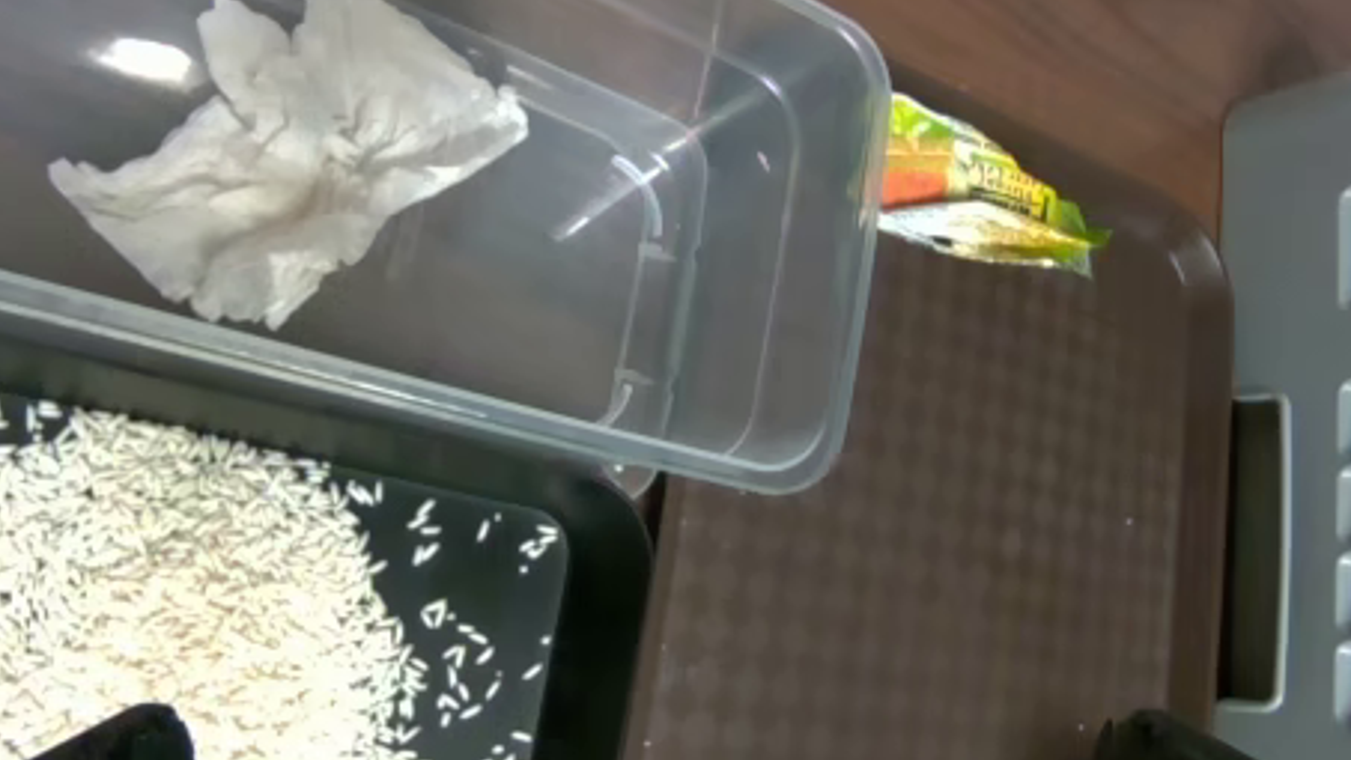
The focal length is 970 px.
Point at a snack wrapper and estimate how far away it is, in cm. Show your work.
Pixel: (967, 204)
Edges: (958, 256), (1006, 153)
Span in pixels = √((1006 - 958)² + (256 - 153)²) = 114 px
Physical span ≈ 5.0 cm
Depth = focal length · physical span / span in pixels = 970 · 5.0 / 114 = 42.5 cm
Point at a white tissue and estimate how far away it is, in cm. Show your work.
Pixel: (350, 120)
Edges: (154, 284), (415, 22)
Span in pixels = √((415 - 154)² + (284 - 22)²) = 370 px
Physical span ≈ 10.2 cm
Depth = focal length · physical span / span in pixels = 970 · 10.2 / 370 = 26.7 cm
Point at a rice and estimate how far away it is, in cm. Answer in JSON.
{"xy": [117, 564], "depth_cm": 26.0}
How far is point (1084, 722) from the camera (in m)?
0.42
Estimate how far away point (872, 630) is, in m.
0.38
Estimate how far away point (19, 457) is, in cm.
25.2
